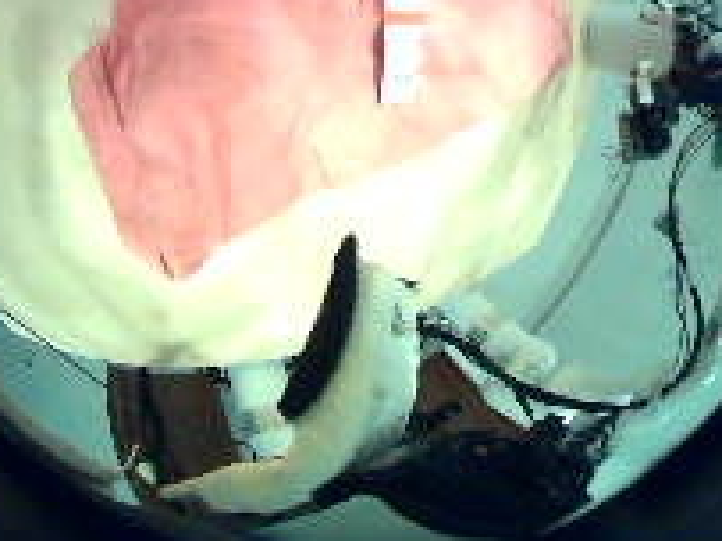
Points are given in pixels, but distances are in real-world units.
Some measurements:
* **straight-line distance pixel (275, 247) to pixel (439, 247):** 24.9 cm.
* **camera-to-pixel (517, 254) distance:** 72.4 cm.
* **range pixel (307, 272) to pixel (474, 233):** 29.0 cm.
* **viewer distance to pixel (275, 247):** 26.8 cm.
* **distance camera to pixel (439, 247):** 42.4 cm.
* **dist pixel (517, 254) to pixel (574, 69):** 48.6 cm.
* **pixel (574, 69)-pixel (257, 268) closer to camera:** Pixel (257, 268).
